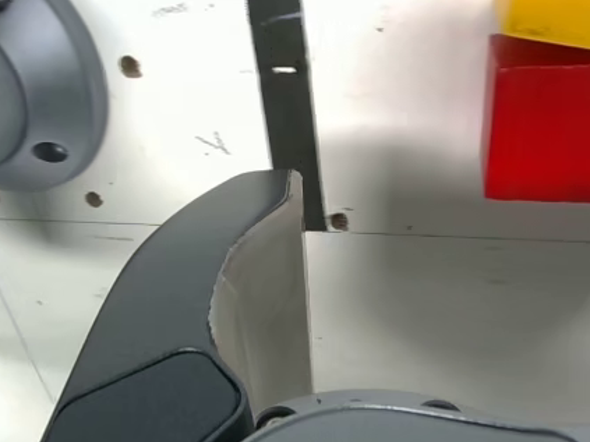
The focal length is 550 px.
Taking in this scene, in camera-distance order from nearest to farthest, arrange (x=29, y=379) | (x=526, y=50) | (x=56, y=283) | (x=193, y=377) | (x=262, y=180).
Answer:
1. (x=193, y=377)
2. (x=262, y=180)
3. (x=526, y=50)
4. (x=56, y=283)
5. (x=29, y=379)

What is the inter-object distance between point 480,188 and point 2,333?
0.28 metres

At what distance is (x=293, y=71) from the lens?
0.652 feet

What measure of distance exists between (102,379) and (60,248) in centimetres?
22.2

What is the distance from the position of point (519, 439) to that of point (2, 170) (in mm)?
228

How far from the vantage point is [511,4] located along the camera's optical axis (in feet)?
0.44

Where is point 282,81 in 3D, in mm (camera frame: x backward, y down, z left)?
(-202, -51, 5)

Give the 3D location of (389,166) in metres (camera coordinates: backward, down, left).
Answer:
(-0.209, -0.021, -0.036)

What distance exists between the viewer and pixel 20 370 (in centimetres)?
33.8

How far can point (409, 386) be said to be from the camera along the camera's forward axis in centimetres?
26.4

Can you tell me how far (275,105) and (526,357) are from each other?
0.15m

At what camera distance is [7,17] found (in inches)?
7.70

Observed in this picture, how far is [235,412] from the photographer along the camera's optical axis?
0.07 meters

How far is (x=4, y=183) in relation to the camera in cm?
23.6

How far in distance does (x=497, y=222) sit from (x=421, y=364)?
8.4 centimetres

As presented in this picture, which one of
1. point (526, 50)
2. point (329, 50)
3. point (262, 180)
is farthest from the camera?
point (329, 50)

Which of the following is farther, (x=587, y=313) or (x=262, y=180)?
(x=587, y=313)

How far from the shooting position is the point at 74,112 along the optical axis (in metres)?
0.21

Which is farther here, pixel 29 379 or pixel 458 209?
pixel 29 379

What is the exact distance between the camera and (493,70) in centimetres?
15.0

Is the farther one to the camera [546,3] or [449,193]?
[449,193]

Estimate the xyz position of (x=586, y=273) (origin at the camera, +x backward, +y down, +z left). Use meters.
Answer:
(-0.211, 0.021, -0.114)

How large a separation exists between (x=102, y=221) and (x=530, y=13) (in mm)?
201
